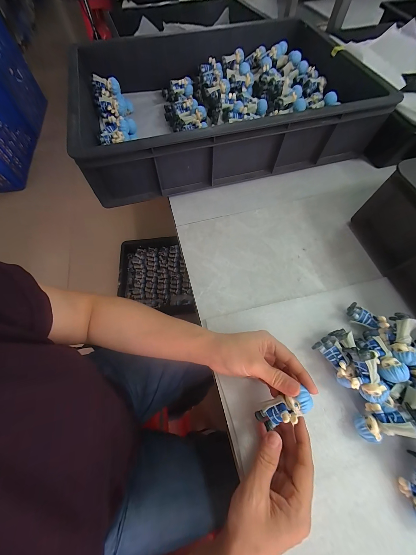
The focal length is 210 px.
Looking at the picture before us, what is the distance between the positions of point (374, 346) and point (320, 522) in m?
0.20

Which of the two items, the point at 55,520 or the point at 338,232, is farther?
the point at 338,232

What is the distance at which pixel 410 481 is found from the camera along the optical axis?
0.811 feet

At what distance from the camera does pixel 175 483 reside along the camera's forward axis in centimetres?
39.3

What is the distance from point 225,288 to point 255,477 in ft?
0.74

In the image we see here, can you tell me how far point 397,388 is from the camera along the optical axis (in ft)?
0.88

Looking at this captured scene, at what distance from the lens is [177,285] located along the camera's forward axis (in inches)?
43.53

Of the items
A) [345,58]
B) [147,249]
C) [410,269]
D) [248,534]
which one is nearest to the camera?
[248,534]

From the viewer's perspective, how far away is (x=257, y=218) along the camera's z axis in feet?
1.35

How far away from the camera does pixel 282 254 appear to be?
0.38 m

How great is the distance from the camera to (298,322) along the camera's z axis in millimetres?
325

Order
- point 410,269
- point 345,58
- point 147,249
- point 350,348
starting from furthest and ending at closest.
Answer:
point 147,249 → point 345,58 → point 410,269 → point 350,348

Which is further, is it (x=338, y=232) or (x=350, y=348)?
(x=338, y=232)

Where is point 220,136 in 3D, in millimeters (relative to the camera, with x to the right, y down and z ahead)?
(19, -231, 335)

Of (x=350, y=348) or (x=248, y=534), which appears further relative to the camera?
(x=350, y=348)

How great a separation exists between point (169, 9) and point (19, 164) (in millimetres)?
1471

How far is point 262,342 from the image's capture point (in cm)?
26.4

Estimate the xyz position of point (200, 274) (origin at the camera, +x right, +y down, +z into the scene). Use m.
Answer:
(-0.013, -0.007, 0.360)

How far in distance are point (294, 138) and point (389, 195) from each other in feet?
0.62

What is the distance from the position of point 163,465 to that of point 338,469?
1.036 ft

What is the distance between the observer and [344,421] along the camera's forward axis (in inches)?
10.87

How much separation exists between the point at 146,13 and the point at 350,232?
96.1cm

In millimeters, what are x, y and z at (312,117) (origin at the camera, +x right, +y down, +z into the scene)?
(179, -276, 356)
